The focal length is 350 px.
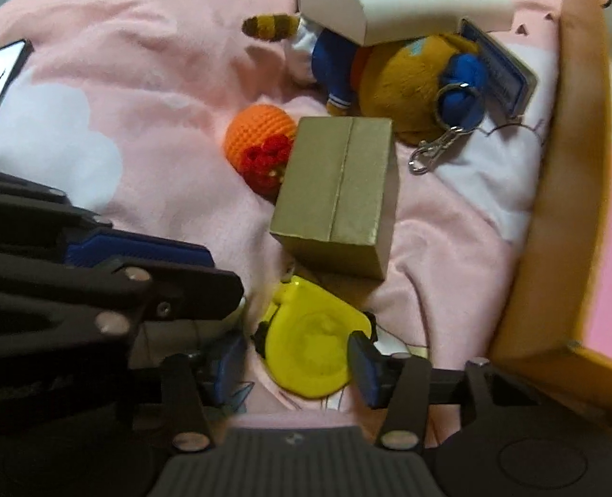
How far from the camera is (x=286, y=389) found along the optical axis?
0.142 m

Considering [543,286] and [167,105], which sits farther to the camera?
[167,105]

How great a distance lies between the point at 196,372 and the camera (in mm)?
91

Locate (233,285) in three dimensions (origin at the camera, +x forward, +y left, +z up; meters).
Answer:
(0.122, 0.025, -0.013)

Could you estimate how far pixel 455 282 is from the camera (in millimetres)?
169

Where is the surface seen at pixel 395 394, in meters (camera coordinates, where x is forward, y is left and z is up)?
(0.076, -0.021, -0.034)

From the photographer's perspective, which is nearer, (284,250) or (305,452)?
(305,452)

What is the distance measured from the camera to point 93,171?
0.406 ft

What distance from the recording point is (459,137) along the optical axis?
0.637ft

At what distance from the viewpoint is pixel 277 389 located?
14.7 cm

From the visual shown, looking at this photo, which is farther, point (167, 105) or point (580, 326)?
point (167, 105)

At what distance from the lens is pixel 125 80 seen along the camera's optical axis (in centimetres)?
15.6

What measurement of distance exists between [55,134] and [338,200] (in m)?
0.127

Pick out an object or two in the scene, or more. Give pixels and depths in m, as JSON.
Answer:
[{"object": "yellow toy", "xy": [308, 344], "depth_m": 0.141}, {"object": "gold box", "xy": [336, 193], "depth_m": 0.142}]

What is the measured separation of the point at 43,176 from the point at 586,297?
186 millimetres

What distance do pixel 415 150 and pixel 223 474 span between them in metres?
0.187

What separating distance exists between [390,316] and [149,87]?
0.583 feet

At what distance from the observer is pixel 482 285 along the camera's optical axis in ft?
0.549
